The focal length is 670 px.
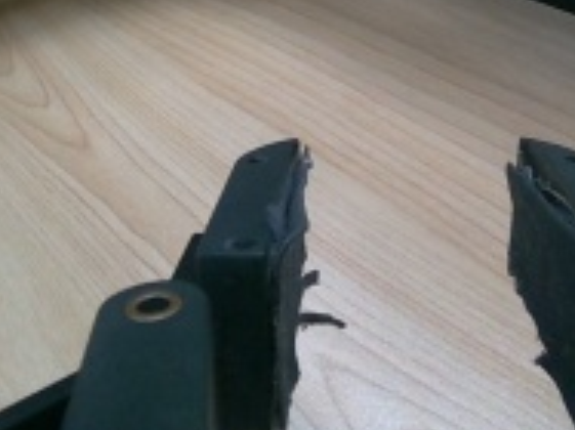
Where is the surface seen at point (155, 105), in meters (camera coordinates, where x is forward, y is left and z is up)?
(0.287, 0.055, 0.047)

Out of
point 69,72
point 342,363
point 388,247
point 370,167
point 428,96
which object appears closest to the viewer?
point 342,363

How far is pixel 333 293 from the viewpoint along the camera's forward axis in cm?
20.6

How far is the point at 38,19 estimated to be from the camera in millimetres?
355

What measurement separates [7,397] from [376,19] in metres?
0.213

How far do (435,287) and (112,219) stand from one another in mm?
116

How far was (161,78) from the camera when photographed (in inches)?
11.82

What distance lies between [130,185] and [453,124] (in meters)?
0.123

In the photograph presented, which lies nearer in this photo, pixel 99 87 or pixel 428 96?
pixel 428 96

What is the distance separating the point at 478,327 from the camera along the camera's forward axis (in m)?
0.189

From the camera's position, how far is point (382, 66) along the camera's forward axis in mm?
280

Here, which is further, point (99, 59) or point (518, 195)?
point (99, 59)

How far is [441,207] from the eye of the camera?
0.221 metres

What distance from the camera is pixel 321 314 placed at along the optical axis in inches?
7.91

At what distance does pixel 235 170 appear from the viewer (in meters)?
0.097

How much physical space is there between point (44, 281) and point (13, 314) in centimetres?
1.4

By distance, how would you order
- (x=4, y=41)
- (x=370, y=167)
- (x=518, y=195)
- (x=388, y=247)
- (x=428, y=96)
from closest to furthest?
1. (x=518, y=195)
2. (x=388, y=247)
3. (x=370, y=167)
4. (x=428, y=96)
5. (x=4, y=41)

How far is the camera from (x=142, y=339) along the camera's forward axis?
6.8 centimetres

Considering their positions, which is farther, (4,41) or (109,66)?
(4,41)

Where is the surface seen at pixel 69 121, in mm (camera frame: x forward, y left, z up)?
(289, 91, 40)

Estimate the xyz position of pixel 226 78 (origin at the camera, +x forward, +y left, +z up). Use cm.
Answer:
(29.2, 2.6, 6.0)

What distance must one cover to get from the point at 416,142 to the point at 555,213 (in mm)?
162

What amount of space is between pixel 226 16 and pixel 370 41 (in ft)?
0.257
